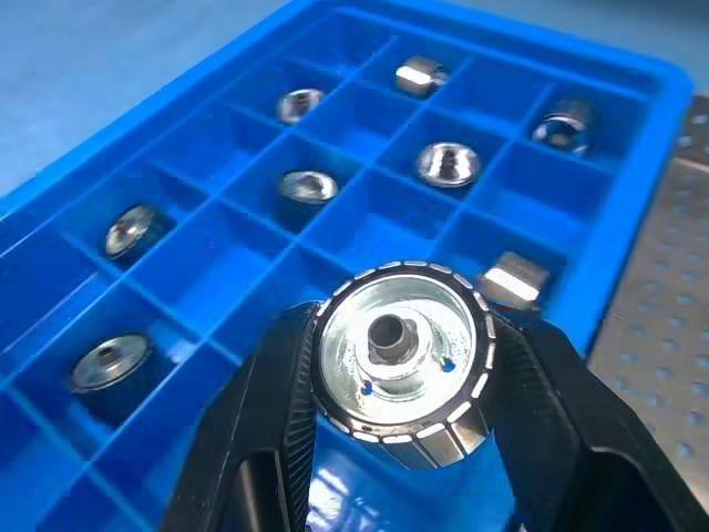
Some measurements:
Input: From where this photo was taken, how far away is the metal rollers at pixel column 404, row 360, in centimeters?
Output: The depth is 8.2 cm.
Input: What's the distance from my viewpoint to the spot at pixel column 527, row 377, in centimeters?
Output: Roughly 7.2 cm.
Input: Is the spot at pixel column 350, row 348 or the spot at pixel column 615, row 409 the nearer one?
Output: That would be the spot at pixel column 615, row 409.
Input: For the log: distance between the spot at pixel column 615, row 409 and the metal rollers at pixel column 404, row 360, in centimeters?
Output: That's roughly 3.4 cm.
